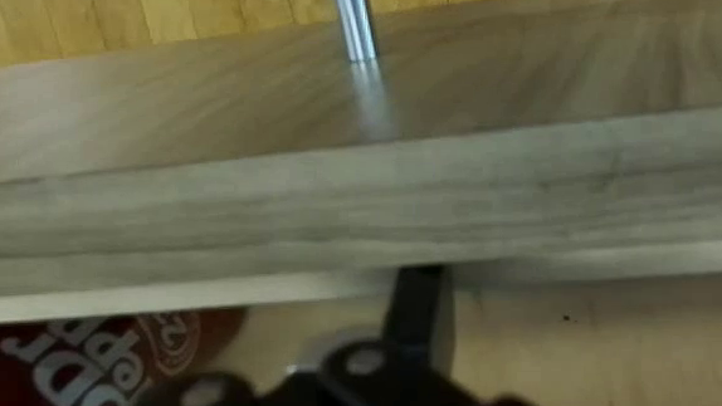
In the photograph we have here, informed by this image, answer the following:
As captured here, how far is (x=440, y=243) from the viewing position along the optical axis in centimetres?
15.0

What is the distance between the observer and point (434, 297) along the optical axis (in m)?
0.136

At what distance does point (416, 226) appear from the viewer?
0.497 feet

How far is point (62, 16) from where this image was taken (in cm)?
109.5

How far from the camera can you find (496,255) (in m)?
0.148

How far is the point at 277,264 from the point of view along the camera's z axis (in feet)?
0.529
